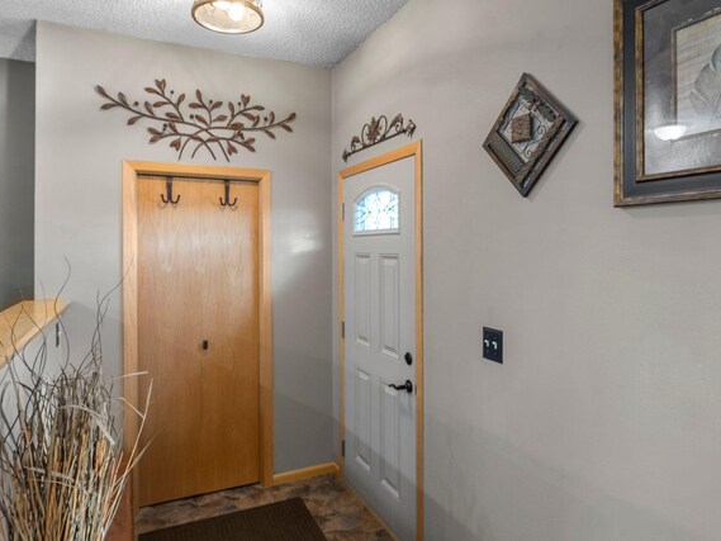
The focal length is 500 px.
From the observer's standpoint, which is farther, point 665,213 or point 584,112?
point 584,112

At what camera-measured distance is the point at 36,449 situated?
4.40ft

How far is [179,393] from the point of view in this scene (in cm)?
298

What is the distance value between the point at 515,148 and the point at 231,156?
1.87 metres

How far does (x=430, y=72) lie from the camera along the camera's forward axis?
2.19 m

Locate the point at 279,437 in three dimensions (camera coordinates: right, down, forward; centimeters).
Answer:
(-51, 107, 317)

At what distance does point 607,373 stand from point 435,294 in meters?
0.90

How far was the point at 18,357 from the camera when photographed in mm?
1513

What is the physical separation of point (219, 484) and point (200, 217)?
1649 mm

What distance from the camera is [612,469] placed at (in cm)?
137

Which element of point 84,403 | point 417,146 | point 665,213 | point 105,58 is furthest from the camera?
point 105,58

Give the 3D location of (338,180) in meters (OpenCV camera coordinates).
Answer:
(-0.14, -0.57, 3.15)

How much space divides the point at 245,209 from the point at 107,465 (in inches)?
76.4

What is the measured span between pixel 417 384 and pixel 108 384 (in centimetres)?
170

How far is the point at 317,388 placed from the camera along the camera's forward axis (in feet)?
10.7

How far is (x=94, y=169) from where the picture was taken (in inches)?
107

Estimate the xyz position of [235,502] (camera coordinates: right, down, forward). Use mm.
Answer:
(-744, 1378, 2969)

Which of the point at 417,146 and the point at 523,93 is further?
the point at 417,146

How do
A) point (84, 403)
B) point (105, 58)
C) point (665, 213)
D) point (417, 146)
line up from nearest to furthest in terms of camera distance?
point (665, 213) < point (84, 403) < point (417, 146) < point (105, 58)

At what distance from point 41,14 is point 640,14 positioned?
2.73 meters

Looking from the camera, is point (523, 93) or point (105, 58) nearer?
point (523, 93)

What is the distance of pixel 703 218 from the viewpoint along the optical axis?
3.72 ft

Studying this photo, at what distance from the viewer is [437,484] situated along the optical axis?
217cm
